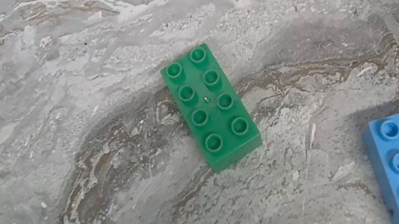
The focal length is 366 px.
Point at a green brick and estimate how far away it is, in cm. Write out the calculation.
Location: (210, 107)
Endpoints: (185, 123), (236, 92)
Apparent span = sqrt((236 - 185)**2 + (123 - 92)**2) = 60 px
Actual span ~ 3.2 cm
Distance from the camera = focal length * actual span / apparent span = 366 * 3.2 / 60 = 19.5 cm
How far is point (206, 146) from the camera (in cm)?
19.3
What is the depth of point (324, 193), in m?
0.20
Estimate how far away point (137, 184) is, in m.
0.22
